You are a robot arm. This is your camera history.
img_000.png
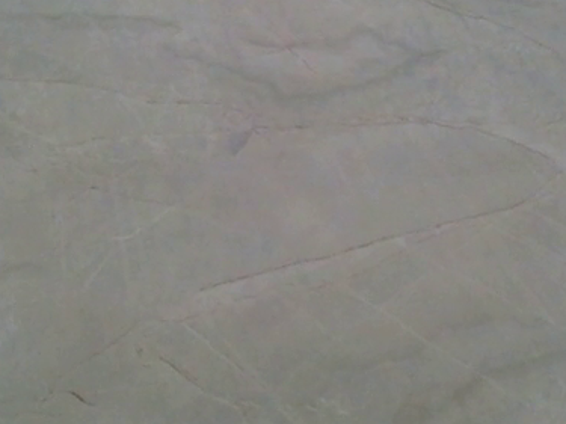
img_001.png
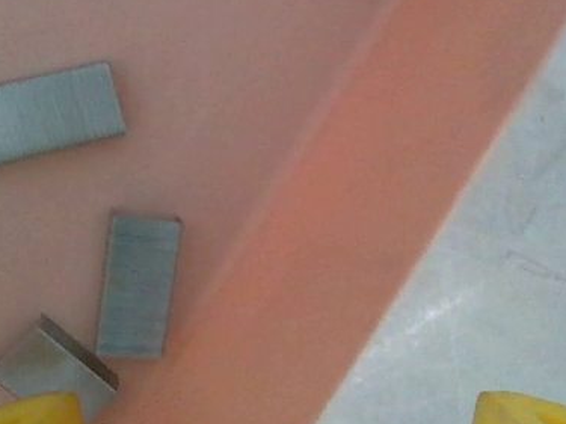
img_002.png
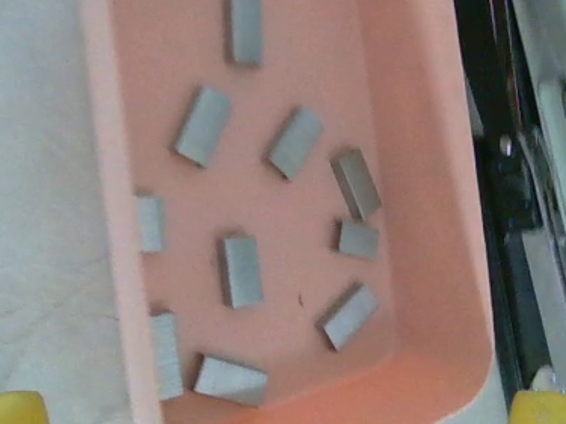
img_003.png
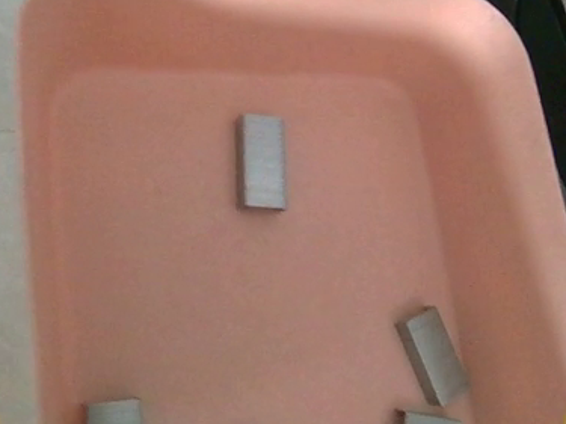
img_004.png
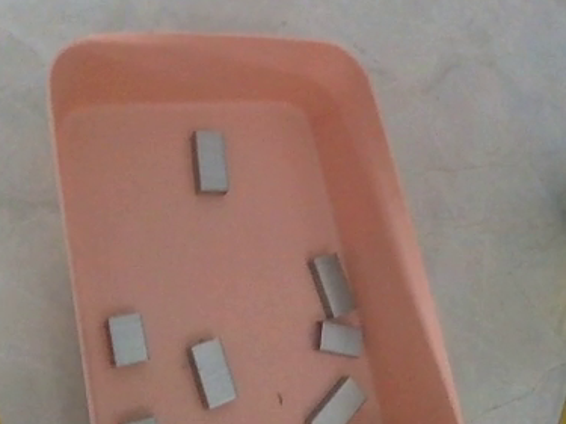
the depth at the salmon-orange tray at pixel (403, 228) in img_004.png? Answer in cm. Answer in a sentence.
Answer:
The z-distance from the camera to the salmon-orange tray at pixel (403, 228) in img_004.png is 24.4 centimeters.
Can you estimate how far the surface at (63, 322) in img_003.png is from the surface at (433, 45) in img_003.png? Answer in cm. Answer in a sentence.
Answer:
The surface at (433, 45) in img_003.png and the surface at (63, 322) in img_003.png sit about 12.7 centimeters from each other.
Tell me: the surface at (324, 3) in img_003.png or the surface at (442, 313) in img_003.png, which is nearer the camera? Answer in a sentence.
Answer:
Of the surface at (324, 3) in img_003.png and the surface at (442, 313) in img_003.png, the lower depth value goes to the surface at (324, 3) in img_003.png.
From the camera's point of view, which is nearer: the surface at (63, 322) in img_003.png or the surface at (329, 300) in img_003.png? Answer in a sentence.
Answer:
Depth-wise, of the surface at (63, 322) in img_003.png and the surface at (329, 300) in img_003.png, the nearer is the surface at (63, 322) in img_003.png.
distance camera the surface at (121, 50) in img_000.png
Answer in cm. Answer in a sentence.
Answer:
The scene depth at the surface at (121, 50) in img_000.png is 21.1 centimeters.
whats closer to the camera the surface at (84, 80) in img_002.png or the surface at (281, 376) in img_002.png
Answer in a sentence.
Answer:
Of the surface at (84, 80) in img_002.png and the surface at (281, 376) in img_002.png, the lower depth value goes to the surface at (84, 80) in img_002.png.
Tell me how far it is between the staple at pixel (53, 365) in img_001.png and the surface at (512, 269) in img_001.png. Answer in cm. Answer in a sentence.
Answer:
A straight line from the staple at pixel (53, 365) in img_001.png to the surface at (512, 269) in img_001.png would be 9.9 centimeters long.
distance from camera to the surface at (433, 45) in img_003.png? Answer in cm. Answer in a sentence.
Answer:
The photo places the surface at (433, 45) in img_003.png at a depth of 17.3 centimeters.
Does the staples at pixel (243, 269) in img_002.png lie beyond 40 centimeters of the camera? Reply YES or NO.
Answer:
NO.
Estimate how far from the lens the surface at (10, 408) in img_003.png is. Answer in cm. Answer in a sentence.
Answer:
As far as I can tell, the surface at (10, 408) in img_003.png is 13.4 centimeters from the camera.
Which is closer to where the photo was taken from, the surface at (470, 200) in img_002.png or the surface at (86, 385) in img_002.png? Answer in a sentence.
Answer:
For the surface at (470, 200) in img_002.png versus the surface at (86, 385) in img_002.png, closer to the camera is the surface at (86, 385) in img_002.png.
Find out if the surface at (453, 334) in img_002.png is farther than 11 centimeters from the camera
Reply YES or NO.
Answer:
YES.
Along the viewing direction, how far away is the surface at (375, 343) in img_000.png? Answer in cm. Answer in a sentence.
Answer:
Along the camera's viewing axis, the surface at (375, 343) in img_000.png is 15.3 centimeters out.
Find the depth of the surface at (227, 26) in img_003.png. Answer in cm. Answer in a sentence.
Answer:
From the lens, the surface at (227, 26) in img_003.png is about 15.0 centimeters away.
